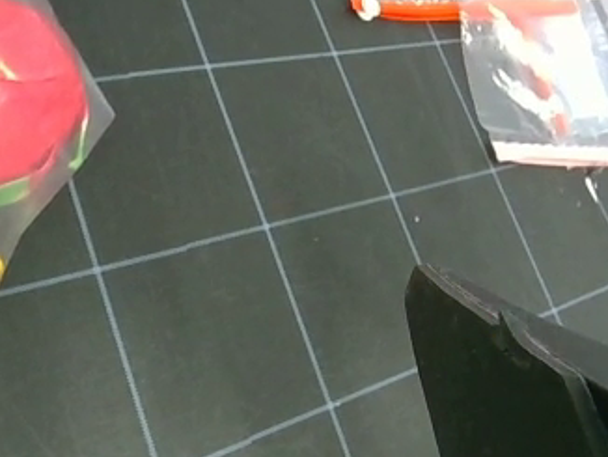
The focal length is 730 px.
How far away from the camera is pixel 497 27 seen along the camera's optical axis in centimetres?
61.0

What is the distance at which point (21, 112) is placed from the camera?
28.3cm

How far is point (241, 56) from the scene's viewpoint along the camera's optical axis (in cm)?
46.8

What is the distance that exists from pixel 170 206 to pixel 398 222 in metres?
0.161

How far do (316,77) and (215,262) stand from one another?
0.159m

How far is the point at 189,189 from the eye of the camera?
417 mm

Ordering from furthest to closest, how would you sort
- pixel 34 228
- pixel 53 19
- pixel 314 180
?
pixel 314 180 > pixel 34 228 > pixel 53 19

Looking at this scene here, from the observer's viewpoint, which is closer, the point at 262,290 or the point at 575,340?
the point at 575,340

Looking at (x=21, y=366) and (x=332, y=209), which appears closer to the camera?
(x=21, y=366)

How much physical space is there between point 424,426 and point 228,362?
13.3 cm

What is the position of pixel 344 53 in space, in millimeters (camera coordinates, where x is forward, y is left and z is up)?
(518, -27, 124)

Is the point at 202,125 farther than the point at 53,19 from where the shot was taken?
Yes

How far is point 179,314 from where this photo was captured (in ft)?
1.277

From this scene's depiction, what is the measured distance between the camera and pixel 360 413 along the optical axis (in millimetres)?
432

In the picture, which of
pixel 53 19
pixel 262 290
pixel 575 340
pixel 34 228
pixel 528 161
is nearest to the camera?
pixel 575 340

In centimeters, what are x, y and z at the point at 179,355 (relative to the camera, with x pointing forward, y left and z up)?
(38.2, 6.5, -6.6)

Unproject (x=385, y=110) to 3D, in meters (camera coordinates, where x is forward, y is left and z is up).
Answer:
(0.521, -0.056, 0.083)

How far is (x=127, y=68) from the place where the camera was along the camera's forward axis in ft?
1.377

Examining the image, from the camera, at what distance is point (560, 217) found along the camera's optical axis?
0.584 m

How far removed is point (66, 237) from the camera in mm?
368

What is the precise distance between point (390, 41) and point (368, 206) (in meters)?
0.141

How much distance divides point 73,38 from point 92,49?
1.2 centimetres

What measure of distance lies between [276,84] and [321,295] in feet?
0.460
